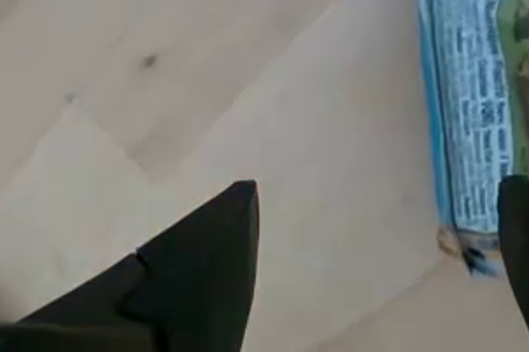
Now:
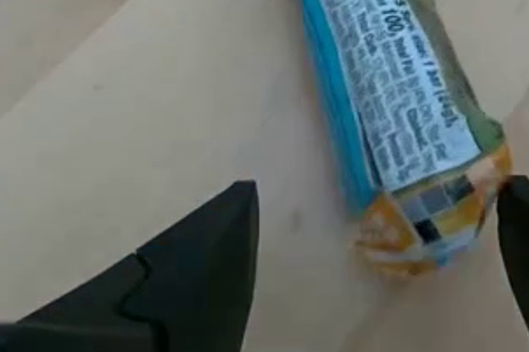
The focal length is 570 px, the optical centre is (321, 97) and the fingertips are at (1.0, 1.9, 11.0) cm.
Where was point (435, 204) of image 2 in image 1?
[483, 246]
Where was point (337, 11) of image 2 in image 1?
[448, 91]
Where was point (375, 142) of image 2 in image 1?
[456, 196]
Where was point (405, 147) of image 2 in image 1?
[473, 209]
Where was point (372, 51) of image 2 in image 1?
[466, 134]
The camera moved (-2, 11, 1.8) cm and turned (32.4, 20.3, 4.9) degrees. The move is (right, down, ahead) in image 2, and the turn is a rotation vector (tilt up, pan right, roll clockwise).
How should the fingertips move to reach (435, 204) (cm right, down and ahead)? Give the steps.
In image 1: (483, 246)
Lens distortion: small
With the camera's turn undone = (483, 246) rotated by (-32.4, -20.3, -4.9) degrees = (326, 675)
Disparity in y = 675 - 204 = 471 px
Pixels from centre = 675 - 97 = 578 px
Depth = (focal length * move down - pixels from centre * move ahead) / disparity = (570 * 11 - 578 * 1.8) / 471 = (6270 - 1040.4) / 471 = 5229.6 / 471 = 11.1 cm
Right of the camera = (x - centre x) * depth / focal length = (435 - 321) * 11.1 / 570 = 2.2 cm
Down from the camera = (y - centre y) * depth / focal length = (204 - 97) * 11.1 / 570 = 2.1 cm
Offset = (right, down, depth) - fingertips = (2.2, 2.1, 11.1) - (1.0, 1.9, 11.0) = (1.2, 0.2, 0.1) cm
Would the fingertips close on that exact spot? yes
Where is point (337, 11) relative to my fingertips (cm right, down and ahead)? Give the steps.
In image 1: (448, 91)
Lens distortion: small
With the camera's turn undone = (448, 91) rotated by (-32.4, -20.3, -4.9) degrees = (257, 447)
Disparity in y = 447 - 11 = 436 px
Pixels from centre = 447 - 97 = 350 px
Depth = (focal length * move down - pixels from centre * move ahead) / disparity = (570 * 11 - 350 * 1.8) / 436 = (6270 - 630) / 436 = 5640 / 436 = 12.9 cm
Right of the camera = (x - centre x) * depth / focal length = (337 - 321) * 12.9 / 570 = 0.4 cm
Down from the camera = (y - centre y) * depth / focal length = (11 - 97) * 12.9 / 570 = -1.9 cm
Offset = (right, down, depth) - fingertips = (0.4, -1.9, 12.9) - (1.0, 1.9, 11.0) = (-0.6, -3.8, 1.9) cm
Would the fingertips close on that exact spot? no
